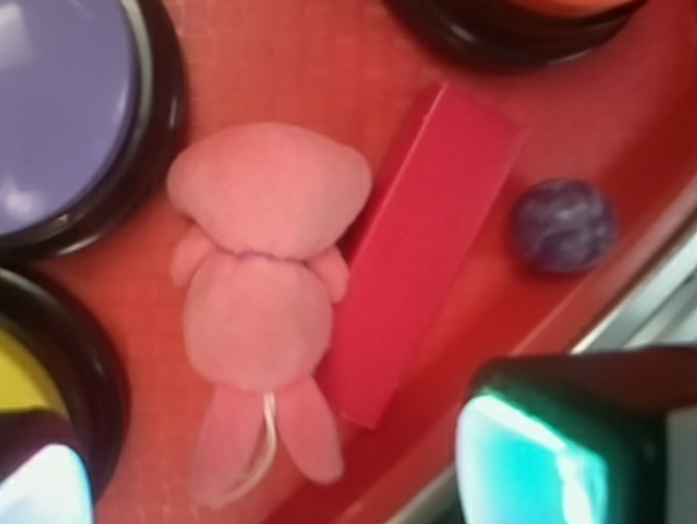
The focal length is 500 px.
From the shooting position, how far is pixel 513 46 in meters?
0.134

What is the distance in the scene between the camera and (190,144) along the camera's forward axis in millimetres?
130

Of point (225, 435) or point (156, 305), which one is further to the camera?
point (156, 305)

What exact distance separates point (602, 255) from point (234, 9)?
0.384 feet

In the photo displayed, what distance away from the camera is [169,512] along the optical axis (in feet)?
0.470

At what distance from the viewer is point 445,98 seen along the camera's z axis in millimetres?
129

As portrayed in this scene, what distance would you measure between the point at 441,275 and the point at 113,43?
3.75 inches

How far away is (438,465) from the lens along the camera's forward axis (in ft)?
0.478

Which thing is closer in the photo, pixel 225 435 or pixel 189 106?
pixel 225 435

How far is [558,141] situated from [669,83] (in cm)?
4.4

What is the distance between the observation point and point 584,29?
0.425ft

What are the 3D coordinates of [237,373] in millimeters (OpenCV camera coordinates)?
(-24, 24, 107)

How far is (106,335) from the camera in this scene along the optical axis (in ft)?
0.431

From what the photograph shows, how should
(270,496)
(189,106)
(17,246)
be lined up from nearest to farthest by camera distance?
(17,246) → (189,106) → (270,496)

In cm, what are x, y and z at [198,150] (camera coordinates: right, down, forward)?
(-3.5, -2.7, 11.5)

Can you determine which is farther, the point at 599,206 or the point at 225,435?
the point at 599,206

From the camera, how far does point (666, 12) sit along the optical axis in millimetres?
158

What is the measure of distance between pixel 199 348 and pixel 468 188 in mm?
79

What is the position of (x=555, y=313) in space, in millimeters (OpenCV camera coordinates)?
(58, 14, 146)

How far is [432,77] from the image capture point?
142 millimetres

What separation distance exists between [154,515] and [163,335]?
0.187 ft

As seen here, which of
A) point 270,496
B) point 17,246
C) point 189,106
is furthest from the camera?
point 270,496

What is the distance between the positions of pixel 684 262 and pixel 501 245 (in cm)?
5.2
